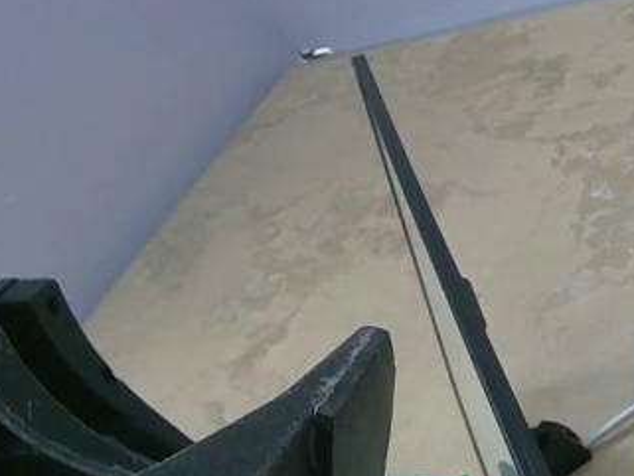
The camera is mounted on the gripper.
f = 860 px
Between point column 22, row 230 and point column 467, row 320, the object deeper in the scene is point column 22, row 230.
A straight line from point column 129, row 311 to point column 467, row 320 would be seventy centimetres long.
From the lens, point column 48, row 202 is about ninety-two centimetres away.
The camera is separated from point column 137, row 155 by ninety-seven centimetres.
The distance between the lens and point column 279, row 115 is ninety-seven centimetres.
